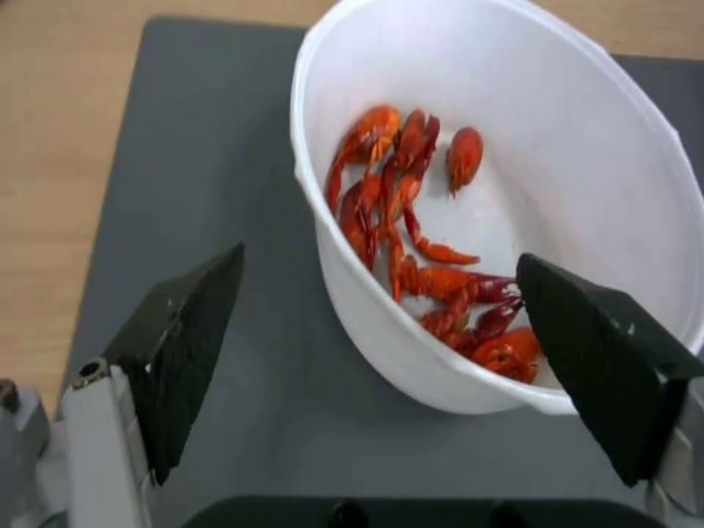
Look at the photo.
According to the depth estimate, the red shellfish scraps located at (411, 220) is 27.0 cm from the camera.
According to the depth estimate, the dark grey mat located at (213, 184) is 27.7 cm from the camera.
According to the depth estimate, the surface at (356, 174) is 29.2 cm from the camera.
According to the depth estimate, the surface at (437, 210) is 29.7 cm from the camera.
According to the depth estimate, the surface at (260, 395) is 22.1 cm from the camera.
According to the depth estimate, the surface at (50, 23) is 32.2 cm from the camera.
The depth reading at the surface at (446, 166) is 30.8 cm.
